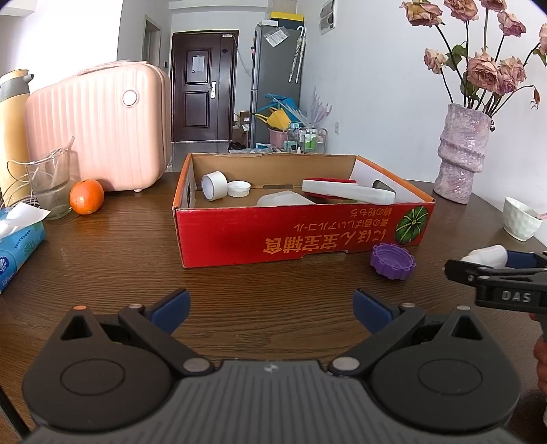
From the viewpoint of this photo, the spot at pixel column 240, row 160 is 17.2 inches away.
The estimated depth of the spot at pixel column 178, row 350 from the camera is 2.5 inches.
Of the pair the spot at pixel column 341, row 288 and the spot at pixel column 397, row 105, the one farther out is the spot at pixel column 397, row 105.
The distance from the camera to the spot at pixel column 95, row 355 is 2.1 inches.
The spot at pixel column 285, row 42 is at a depth of 92.0 inches.
The spot at pixel column 436, row 262 appears at a camera distance of 11.7 inches.
